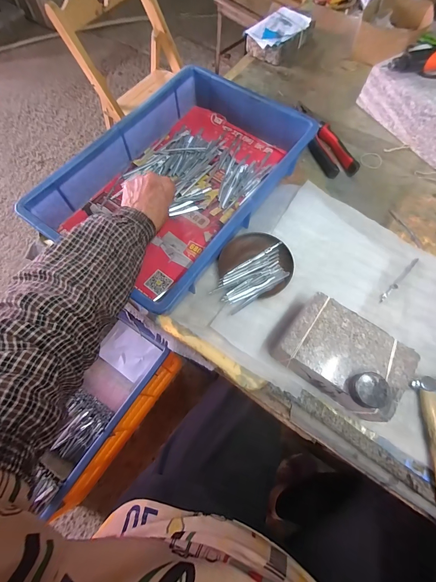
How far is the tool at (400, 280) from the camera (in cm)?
45.2
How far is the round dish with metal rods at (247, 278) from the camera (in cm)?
44.6
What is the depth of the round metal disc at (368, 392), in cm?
32.5
